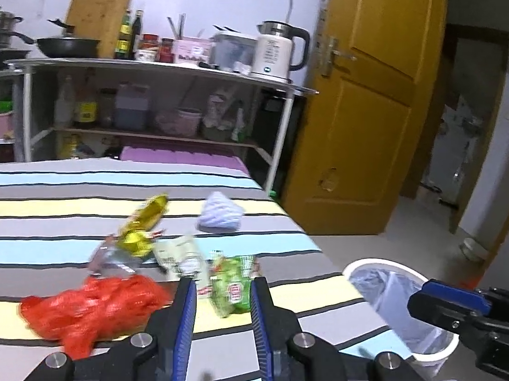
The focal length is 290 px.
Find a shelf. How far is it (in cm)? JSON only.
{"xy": [159, 66], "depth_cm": 87.1}
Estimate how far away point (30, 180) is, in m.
0.413
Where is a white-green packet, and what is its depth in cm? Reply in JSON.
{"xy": [180, 257], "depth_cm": 31.4}
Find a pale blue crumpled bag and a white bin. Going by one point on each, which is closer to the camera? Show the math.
Pale blue crumpled bag: pixel (220, 215), depth ≈ 37.4 cm
White bin: pixel (390, 295), depth ≈ 48.1 cm
Comparison: 37.4 < 48.1
Answer: pale blue crumpled bag
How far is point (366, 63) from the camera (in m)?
1.069
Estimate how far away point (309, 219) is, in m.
1.421
